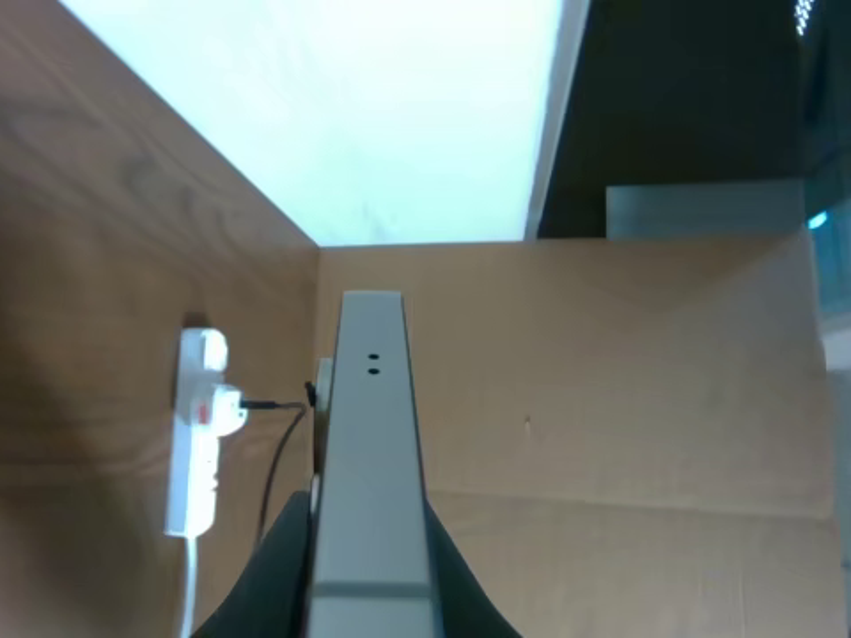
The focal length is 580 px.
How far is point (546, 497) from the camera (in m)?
0.872
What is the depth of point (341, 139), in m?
0.631
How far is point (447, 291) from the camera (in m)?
0.967
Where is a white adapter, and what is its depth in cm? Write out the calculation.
Location: (210, 415)
Edges: (200, 532), (217, 330)
Size in pixels = √((217 - 200)² + (532 - 330)²) = 203 px
Actual size ≈ 20.8 cm
Depth = focal length × actual size / size in pixels = 580 × 20.8 / 203 = 59.4 cm
